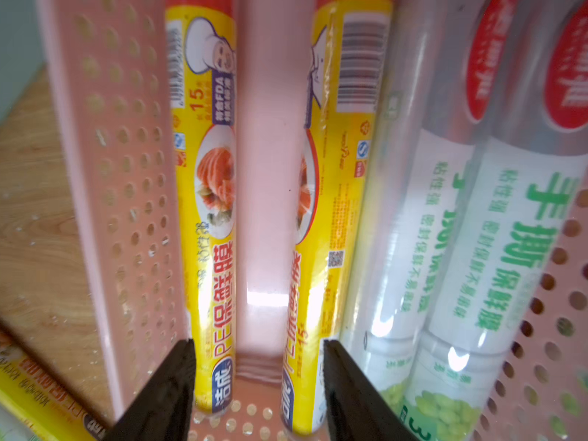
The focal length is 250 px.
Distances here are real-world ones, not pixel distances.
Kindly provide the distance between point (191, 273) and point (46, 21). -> ~138 mm
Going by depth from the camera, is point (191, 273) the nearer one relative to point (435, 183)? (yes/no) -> no
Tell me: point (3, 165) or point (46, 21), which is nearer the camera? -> point (46, 21)
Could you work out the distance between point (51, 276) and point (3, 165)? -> ~109 mm
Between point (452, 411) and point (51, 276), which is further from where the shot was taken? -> point (51, 276)
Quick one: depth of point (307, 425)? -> ~201 mm
